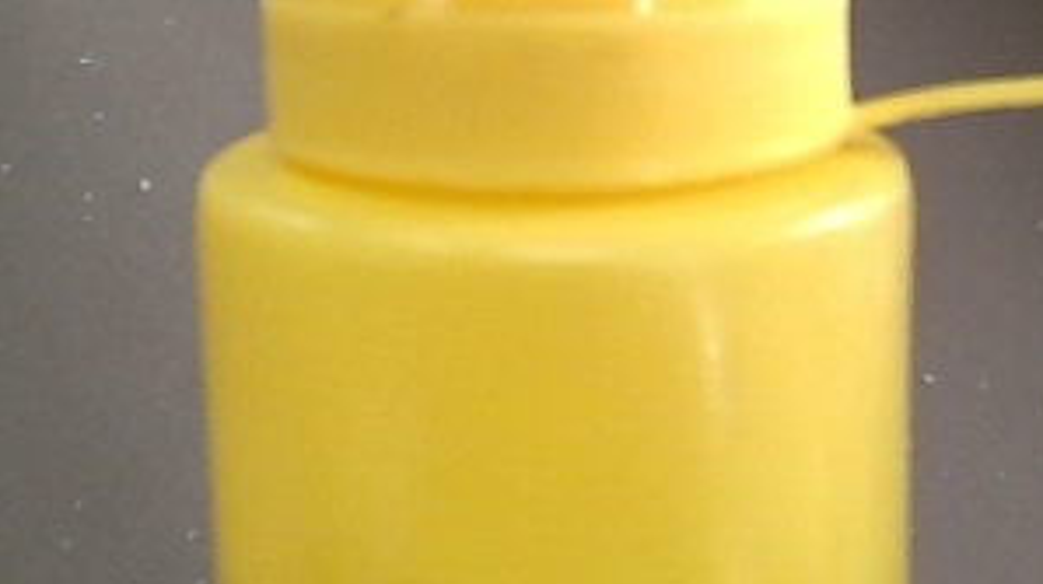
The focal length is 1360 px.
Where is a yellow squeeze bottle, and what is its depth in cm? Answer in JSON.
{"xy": [551, 250], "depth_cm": 7.7}
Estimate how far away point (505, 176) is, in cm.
7.9
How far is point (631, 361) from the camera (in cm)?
7.8
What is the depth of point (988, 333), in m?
0.344
